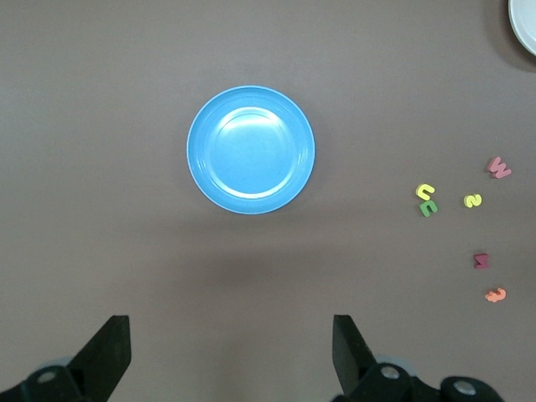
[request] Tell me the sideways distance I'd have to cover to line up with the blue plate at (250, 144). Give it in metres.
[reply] 0.003 m to the right.
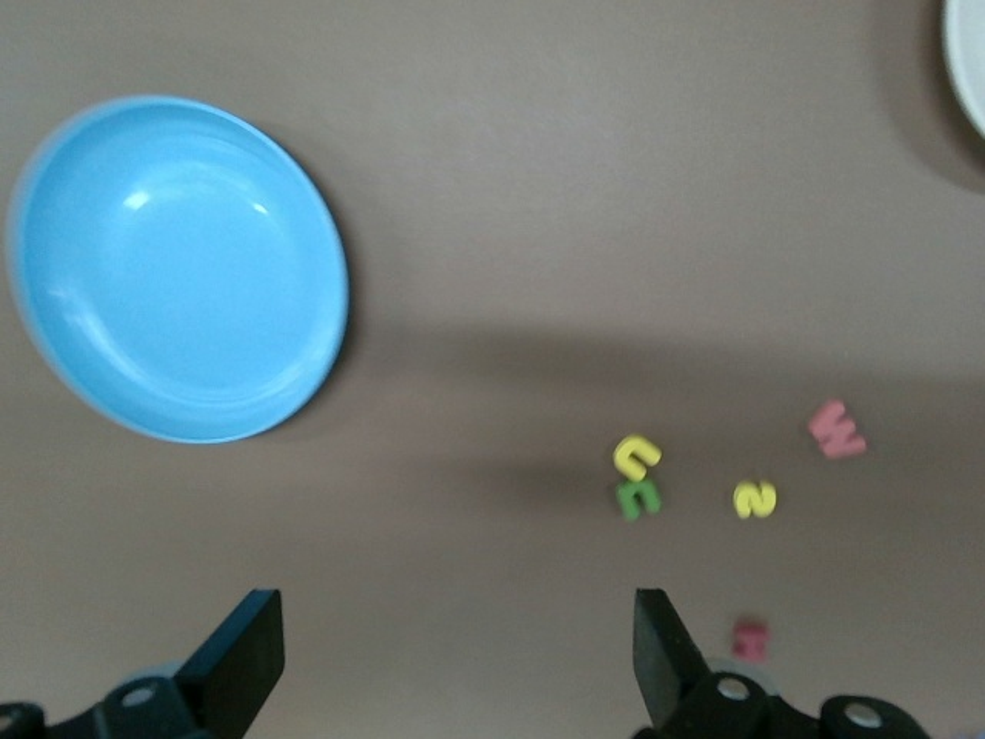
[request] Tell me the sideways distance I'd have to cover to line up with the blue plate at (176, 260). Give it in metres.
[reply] 0.183 m to the left.
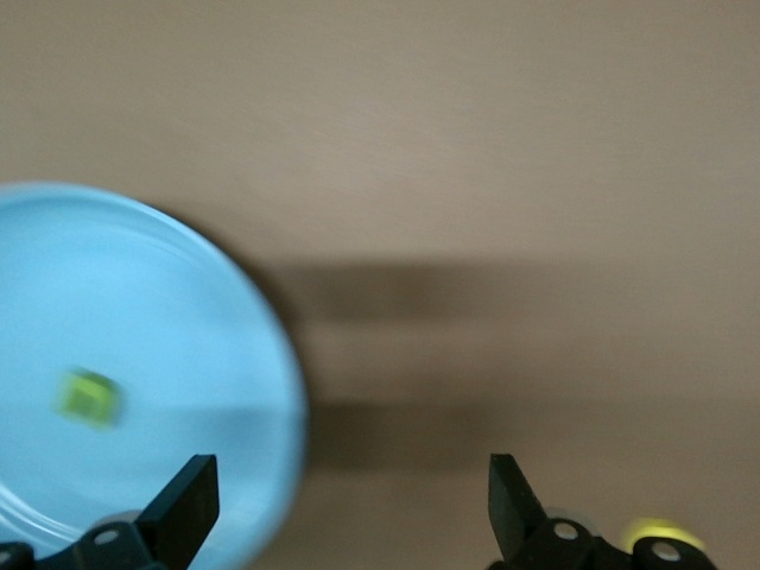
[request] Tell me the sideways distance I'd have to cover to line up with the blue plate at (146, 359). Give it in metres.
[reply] 0.102 m to the left.
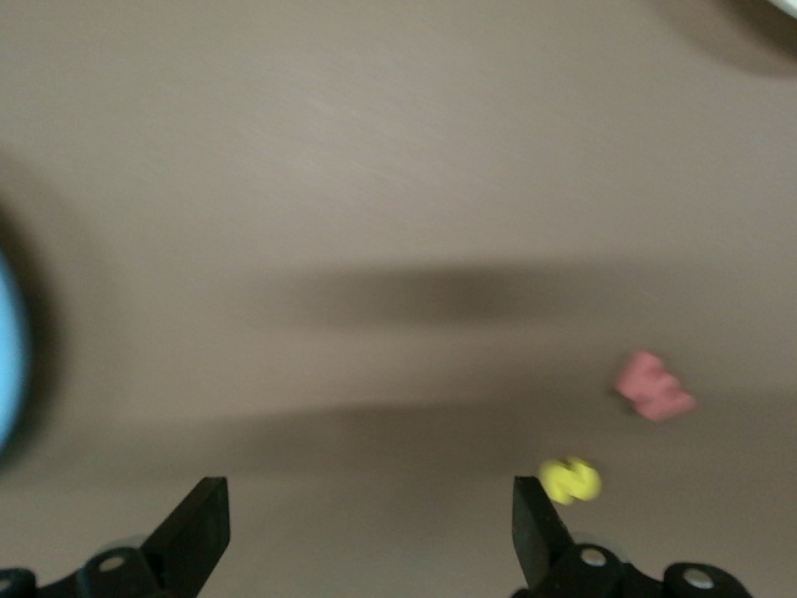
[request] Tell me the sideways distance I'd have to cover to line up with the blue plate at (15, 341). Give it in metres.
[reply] 0.168 m to the left.
